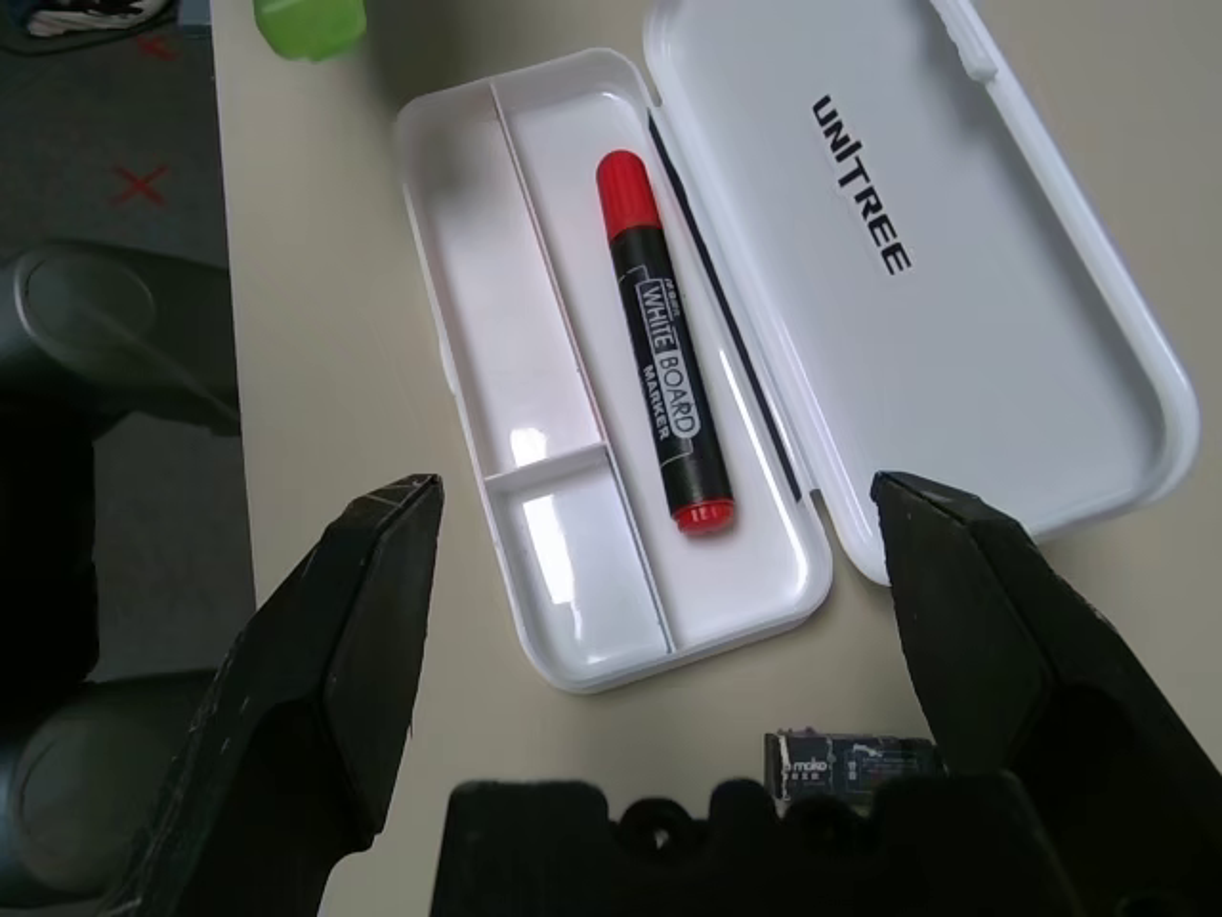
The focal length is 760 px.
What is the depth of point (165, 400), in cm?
41.4
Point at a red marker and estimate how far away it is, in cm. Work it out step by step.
Pixel: (673, 386)
Edge pixels: (634, 348), (690, 336)
Apparent size = √((690 − 634)² + (348 − 336)²) = 57 px
Actual size ≈ 1.7 cm
Depth = focal length × actual size ÷ apparent size = 760 × 1.7 ÷ 57 = 22.7 cm
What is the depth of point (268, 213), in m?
0.252
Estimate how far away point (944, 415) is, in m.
0.176
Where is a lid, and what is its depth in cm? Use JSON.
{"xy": [951, 329], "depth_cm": 17.2}
